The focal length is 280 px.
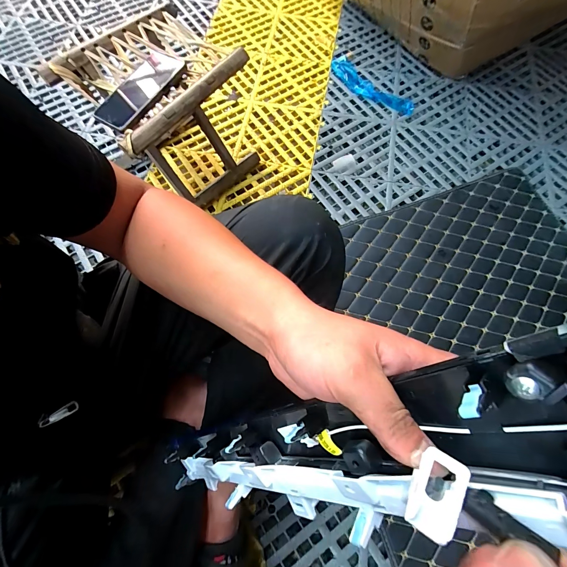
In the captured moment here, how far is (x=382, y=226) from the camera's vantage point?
65.0 cm

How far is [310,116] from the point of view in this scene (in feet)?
2.575

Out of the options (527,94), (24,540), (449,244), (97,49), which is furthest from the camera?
(527,94)

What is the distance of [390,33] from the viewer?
2.890 ft

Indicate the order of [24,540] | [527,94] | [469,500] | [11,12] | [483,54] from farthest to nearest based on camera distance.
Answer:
[11,12] → [527,94] → [483,54] → [24,540] → [469,500]

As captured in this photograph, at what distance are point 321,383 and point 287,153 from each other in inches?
27.90

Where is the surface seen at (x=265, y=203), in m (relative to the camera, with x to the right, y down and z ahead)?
(-0.020, -0.089, 0.310)

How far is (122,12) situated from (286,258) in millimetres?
1226

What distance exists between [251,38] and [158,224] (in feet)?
3.229

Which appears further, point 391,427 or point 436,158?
point 436,158

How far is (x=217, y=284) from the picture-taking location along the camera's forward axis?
0.754 feet

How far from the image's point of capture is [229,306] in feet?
0.732

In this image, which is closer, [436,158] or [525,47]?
[436,158]

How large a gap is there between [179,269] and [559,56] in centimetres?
135.3

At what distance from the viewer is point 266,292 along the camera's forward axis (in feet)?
0.697

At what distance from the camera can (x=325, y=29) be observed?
92.2cm

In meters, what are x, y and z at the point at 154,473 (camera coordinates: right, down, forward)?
(-0.173, 0.254, 0.376)

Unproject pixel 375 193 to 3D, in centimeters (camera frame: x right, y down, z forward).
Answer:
(22.9, -22.4, 69.9)

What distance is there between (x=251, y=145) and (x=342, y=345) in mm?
714

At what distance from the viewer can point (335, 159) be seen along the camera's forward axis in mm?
732

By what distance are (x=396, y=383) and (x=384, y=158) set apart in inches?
28.51

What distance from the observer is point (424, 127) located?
774 mm
